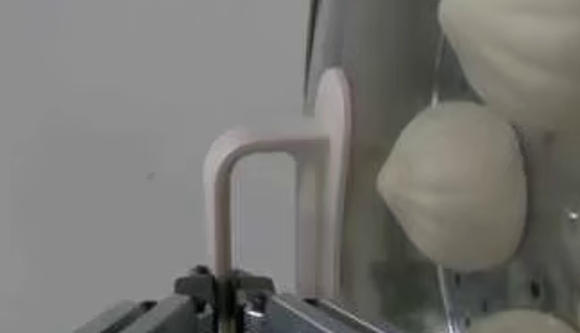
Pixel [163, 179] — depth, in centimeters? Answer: It's about 54.4 centimeters away.
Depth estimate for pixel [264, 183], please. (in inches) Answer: Roughly 22.1 inches from the viewpoint.
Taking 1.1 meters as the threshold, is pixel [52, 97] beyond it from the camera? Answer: No.
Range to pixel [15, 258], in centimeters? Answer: Estimated at 54.1 centimeters.
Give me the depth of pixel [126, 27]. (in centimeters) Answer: Estimated at 49.3 centimeters.
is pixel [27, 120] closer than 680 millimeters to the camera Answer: Yes.
